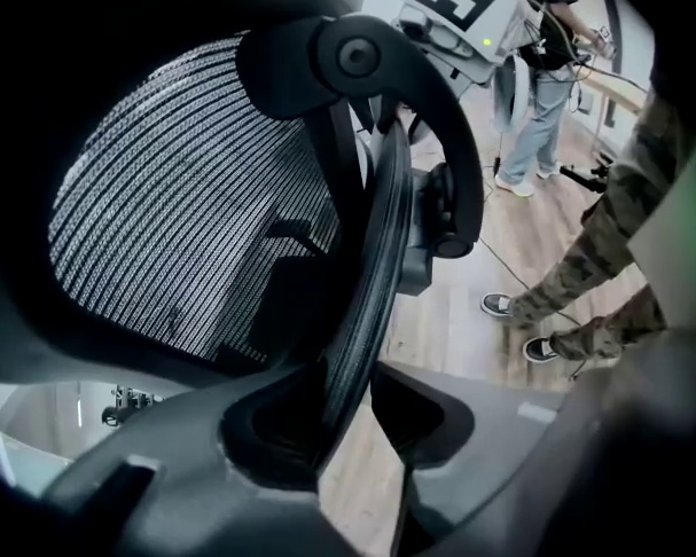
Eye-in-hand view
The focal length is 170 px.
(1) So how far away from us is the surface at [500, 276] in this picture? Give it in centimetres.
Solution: 74.1 centimetres
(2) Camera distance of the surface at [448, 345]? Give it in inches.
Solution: 29.4 inches
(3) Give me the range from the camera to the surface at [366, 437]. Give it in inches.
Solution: 28.5 inches
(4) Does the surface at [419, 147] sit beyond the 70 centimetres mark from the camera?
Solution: yes
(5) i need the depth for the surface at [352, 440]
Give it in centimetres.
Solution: 74.3 centimetres
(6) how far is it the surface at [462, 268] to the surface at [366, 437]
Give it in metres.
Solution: 1.055 metres
